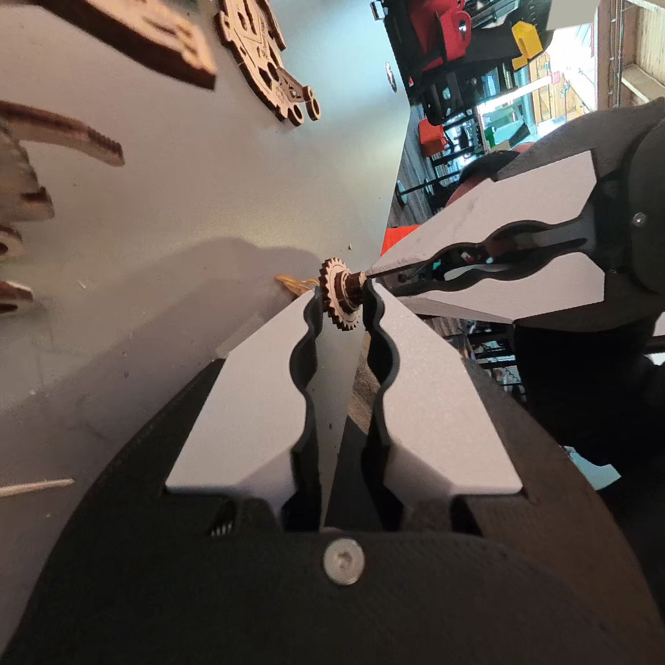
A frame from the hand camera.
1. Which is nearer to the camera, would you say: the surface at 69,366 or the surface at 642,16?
the surface at 69,366
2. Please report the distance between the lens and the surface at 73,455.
84 millimetres
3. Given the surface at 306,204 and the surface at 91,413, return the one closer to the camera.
the surface at 91,413
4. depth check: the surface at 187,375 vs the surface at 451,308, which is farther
the surface at 451,308
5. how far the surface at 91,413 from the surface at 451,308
134 millimetres
